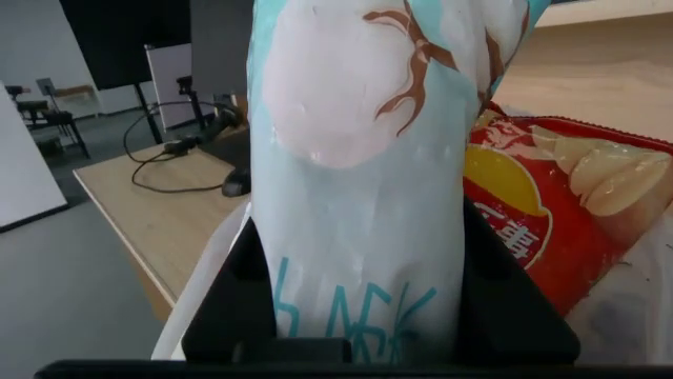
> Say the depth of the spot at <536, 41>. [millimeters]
The spot at <536, 41> sits about 415 mm away.
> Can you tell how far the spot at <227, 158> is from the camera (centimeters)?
About 59.4 cm.
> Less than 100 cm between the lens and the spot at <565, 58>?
Yep.
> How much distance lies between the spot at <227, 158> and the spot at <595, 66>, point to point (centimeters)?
Roughly 53.2 cm in a straight line.
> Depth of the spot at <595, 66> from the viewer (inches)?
Roughly 15.3 in.
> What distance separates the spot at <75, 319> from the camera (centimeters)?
That's 168.2 cm.
